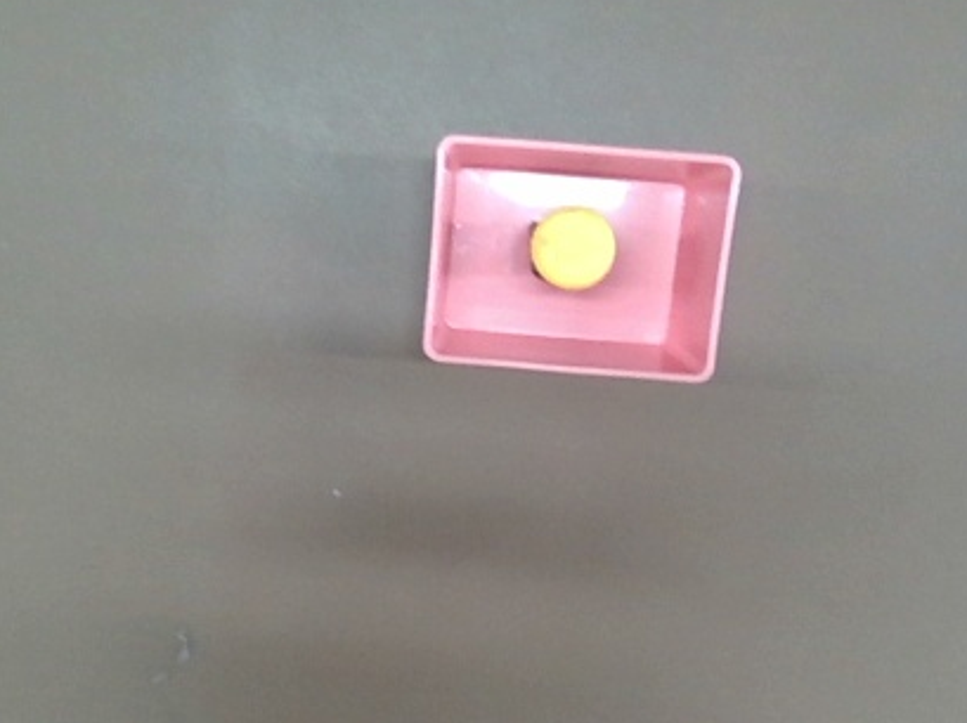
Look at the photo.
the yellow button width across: 1.6 in
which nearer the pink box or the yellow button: The yellow button
